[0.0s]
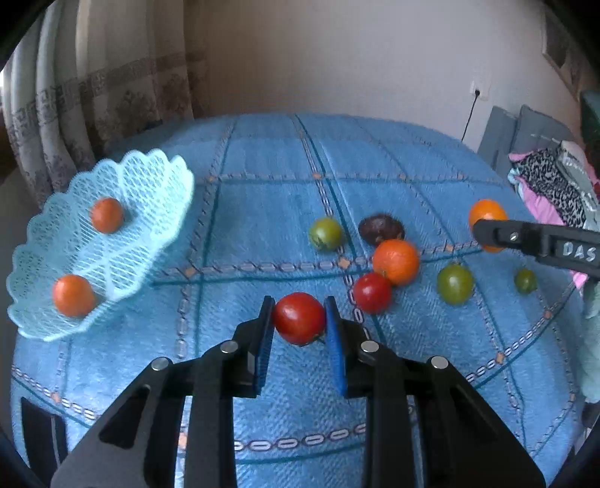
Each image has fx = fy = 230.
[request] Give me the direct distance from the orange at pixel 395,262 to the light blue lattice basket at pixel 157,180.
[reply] Roughly 9.3 in
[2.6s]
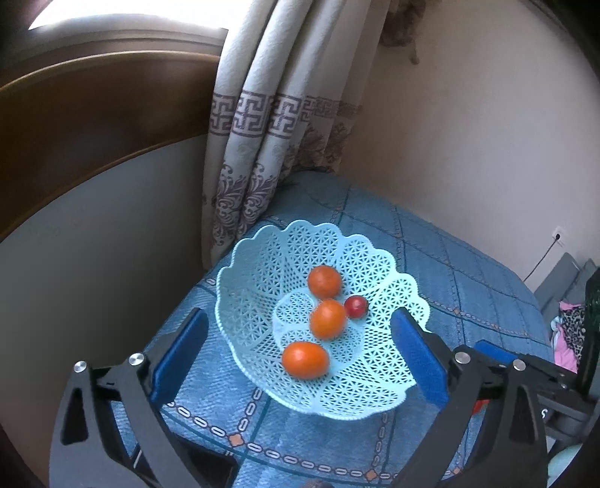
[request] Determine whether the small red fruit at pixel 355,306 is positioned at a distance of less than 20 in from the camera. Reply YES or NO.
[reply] YES
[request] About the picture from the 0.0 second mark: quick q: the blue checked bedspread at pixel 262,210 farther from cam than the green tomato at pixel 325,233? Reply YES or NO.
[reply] YES
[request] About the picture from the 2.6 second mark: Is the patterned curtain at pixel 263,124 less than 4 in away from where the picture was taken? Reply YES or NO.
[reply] NO
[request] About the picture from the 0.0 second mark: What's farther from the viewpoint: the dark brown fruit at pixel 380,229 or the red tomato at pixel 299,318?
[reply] The dark brown fruit
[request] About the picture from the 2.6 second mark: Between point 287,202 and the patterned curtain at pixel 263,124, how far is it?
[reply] Roughly 6.3 in
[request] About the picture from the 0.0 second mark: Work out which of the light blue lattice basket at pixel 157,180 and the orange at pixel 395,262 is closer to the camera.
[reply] The orange
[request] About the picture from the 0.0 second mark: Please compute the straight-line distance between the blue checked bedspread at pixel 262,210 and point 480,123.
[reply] Roughly 65.0 in
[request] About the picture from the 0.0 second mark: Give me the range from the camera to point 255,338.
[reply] Roughly 3.4 in
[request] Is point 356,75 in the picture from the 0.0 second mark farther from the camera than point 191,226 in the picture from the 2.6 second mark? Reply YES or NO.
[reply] YES
